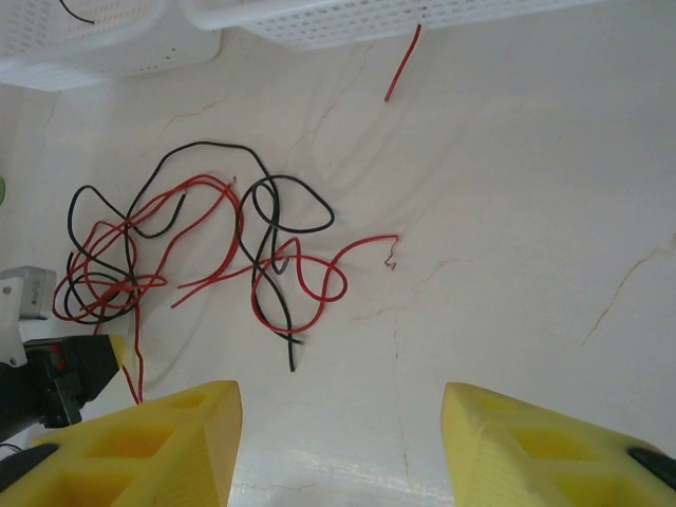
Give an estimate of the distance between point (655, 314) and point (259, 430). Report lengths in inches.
11.8 in
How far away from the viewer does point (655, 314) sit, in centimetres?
24.8 cm
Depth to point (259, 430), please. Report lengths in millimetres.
349 mm
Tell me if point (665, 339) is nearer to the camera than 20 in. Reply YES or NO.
YES
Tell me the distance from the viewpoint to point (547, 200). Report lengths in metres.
0.280 m
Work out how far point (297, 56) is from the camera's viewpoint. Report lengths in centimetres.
37.8 cm
